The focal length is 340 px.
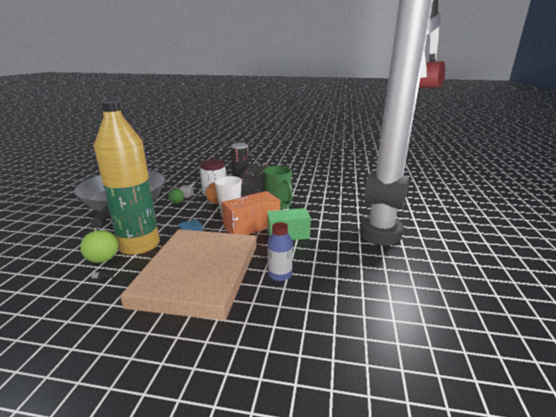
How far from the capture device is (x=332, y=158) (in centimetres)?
135.7

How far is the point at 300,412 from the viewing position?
0.42m

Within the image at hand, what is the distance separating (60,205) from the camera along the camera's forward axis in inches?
37.77

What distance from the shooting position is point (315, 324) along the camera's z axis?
21.65 inches

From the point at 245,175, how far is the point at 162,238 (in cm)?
28.3

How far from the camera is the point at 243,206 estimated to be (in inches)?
31.01

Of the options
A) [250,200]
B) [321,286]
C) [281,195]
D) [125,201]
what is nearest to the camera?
[321,286]

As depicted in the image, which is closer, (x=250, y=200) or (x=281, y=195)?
(x=250, y=200)

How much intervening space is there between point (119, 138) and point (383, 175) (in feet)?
1.75

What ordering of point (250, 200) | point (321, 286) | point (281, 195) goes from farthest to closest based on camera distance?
point (281, 195) > point (250, 200) > point (321, 286)

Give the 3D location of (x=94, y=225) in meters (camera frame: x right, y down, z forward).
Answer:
(-0.392, 0.037, 0.731)

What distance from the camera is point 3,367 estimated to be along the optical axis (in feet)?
1.58

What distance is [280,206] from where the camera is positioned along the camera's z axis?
0.93m

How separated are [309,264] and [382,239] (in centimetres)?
18.3

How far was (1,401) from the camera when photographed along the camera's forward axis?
437 millimetres

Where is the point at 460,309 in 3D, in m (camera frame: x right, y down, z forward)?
(0.313, 0.173, 0.580)

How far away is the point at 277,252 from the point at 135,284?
255 millimetres

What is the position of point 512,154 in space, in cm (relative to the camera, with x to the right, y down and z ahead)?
(98.1, -22.6, 140.0)

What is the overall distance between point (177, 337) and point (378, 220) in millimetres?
480

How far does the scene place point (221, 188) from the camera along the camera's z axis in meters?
0.83

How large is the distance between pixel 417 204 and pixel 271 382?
0.69 m

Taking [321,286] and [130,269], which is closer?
[321,286]

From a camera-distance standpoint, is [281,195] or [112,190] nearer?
[112,190]
